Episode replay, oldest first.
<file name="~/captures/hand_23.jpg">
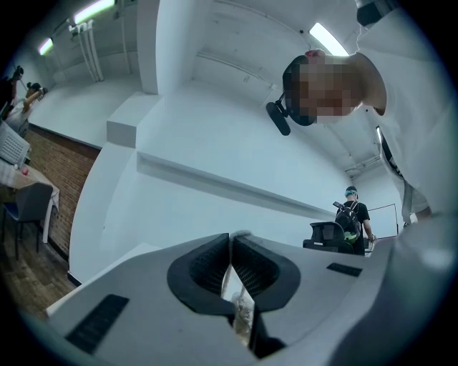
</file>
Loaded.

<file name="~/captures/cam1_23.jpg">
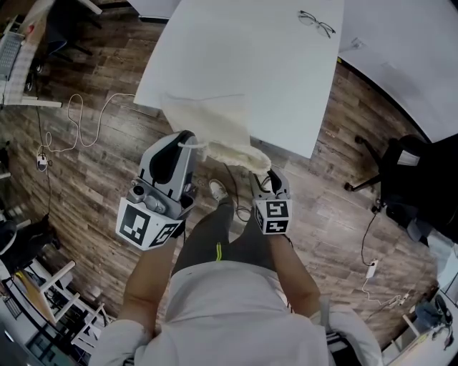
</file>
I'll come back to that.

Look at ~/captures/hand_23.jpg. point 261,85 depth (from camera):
5 feet
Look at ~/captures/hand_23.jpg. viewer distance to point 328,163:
7 feet
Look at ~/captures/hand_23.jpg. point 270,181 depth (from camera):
4 feet
